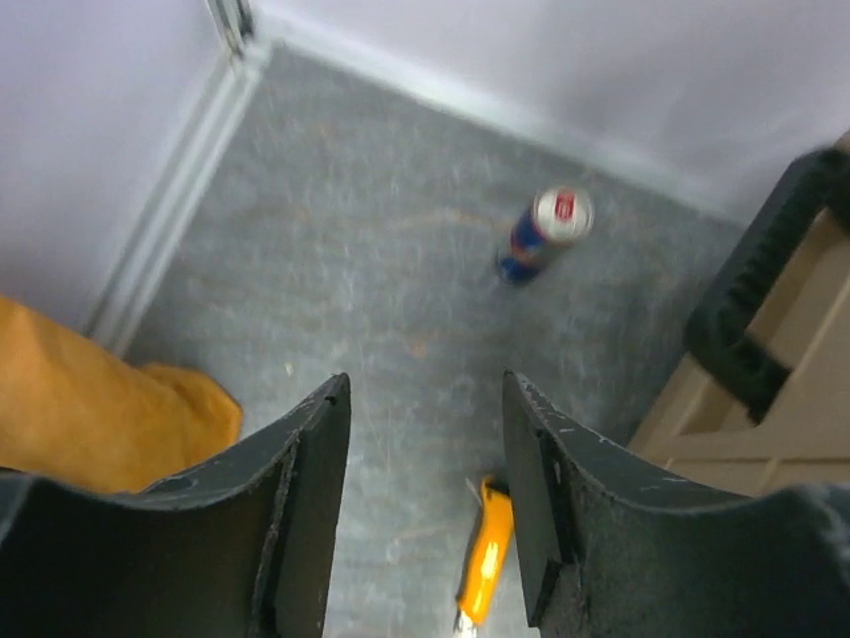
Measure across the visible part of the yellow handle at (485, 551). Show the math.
Physical span ≈ 3.0 cm
Edge pixels: (472, 549), (505, 555)
Apparent span = sqrt((505 - 472)^2 + (555 - 549)^2) = 34 px
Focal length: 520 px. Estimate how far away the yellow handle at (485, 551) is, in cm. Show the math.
Depth = focal length * physical span / apparent span = 520 * 3.0 / 34 = 45.9 cm
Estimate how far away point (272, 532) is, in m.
0.076
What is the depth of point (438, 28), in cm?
51.5
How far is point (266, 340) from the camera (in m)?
0.504
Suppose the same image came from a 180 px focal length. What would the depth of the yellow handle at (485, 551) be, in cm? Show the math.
Depth = focal length * physical span / apparent span = 180 * 3.0 / 34 = 15.9 cm
